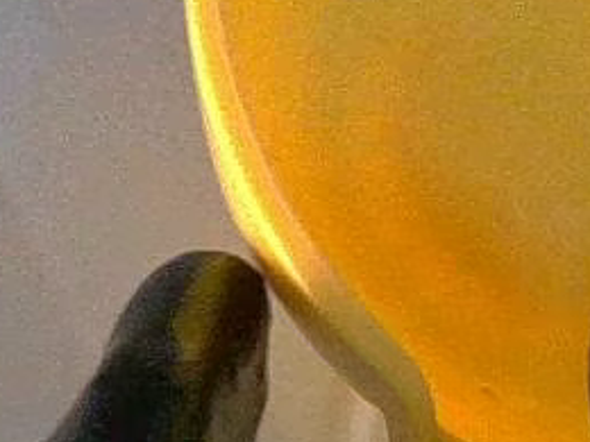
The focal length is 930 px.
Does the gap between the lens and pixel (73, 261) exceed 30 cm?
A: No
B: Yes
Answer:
A: No
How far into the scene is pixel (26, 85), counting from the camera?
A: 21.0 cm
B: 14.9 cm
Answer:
B: 14.9 cm
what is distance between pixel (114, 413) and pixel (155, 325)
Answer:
1.2 cm
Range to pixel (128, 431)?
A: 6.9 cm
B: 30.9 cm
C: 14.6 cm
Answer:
A: 6.9 cm
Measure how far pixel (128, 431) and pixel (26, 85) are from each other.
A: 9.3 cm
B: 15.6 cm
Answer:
A: 9.3 cm
